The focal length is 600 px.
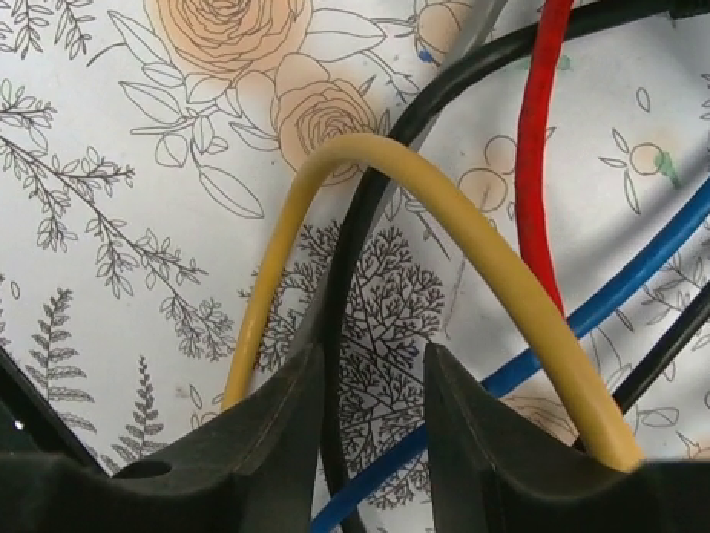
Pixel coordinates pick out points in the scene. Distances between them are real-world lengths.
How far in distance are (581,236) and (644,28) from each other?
53mm

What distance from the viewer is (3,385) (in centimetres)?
18.6

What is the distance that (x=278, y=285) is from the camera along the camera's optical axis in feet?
0.542

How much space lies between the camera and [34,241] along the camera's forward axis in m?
0.171

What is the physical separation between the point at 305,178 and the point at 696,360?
115 mm

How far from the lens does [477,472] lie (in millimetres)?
73

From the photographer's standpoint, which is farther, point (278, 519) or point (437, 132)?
point (437, 132)

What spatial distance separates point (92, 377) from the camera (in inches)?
6.99

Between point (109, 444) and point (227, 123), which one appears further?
point (109, 444)

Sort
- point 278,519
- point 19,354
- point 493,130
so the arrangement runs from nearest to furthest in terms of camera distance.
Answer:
point 278,519 < point 493,130 < point 19,354

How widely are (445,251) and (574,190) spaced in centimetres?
3.7

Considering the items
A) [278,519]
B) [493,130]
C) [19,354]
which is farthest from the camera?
[19,354]

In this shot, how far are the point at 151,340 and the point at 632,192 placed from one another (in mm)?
137

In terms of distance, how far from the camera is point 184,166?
16.3 centimetres

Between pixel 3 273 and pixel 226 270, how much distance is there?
65mm

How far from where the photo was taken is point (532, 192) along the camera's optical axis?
143mm

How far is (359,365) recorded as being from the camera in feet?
0.553

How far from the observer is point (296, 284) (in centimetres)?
16.6

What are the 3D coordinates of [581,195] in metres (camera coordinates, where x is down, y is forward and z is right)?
(-0.018, 0.153, 0.059)

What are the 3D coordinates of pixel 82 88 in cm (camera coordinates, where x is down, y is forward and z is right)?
(-4.7, 16.1, -7.2)

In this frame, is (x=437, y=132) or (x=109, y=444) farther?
(x=109, y=444)

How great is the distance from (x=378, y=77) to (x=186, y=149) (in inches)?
2.12

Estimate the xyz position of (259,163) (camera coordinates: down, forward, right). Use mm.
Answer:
(-27, 160, -25)
